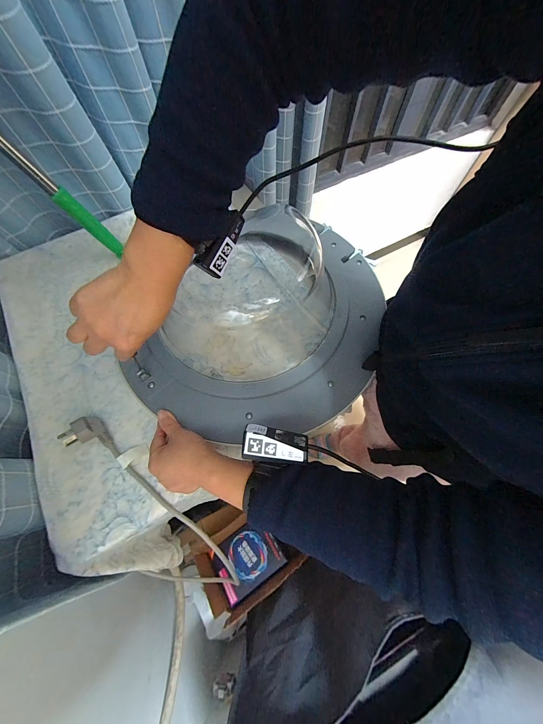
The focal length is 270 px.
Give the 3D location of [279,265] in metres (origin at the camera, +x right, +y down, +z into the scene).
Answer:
(0.017, -0.194, 0.524)

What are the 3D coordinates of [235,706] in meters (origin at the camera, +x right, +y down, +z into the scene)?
(-0.045, 0.439, 0.359)

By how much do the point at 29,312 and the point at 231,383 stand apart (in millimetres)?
410

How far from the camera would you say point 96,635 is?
534 mm

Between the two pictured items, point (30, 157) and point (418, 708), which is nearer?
point (418, 708)

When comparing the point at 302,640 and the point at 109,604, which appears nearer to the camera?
the point at 302,640

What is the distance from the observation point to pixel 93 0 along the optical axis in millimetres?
337

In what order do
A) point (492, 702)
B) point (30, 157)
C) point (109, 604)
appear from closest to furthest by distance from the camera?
point (492, 702) → point (30, 157) → point (109, 604)

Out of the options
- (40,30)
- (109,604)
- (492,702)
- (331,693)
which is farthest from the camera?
(109,604)

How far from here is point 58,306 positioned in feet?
1.65

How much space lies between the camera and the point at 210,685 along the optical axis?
646 mm

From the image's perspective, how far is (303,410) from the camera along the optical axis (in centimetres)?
40.1

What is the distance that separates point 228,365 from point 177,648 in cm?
61.7

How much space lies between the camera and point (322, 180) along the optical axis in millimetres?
955

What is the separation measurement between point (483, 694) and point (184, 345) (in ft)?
1.66

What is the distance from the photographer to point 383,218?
1.43 m

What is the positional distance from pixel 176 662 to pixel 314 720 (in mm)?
455

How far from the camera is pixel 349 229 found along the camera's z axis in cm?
146.9

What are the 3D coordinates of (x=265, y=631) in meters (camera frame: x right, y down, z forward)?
(-0.009, 0.464, 0.480)

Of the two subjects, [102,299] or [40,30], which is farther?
[40,30]

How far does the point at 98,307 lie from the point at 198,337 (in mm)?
204

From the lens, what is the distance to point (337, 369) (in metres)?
0.41

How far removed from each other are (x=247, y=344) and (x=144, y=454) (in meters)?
0.23
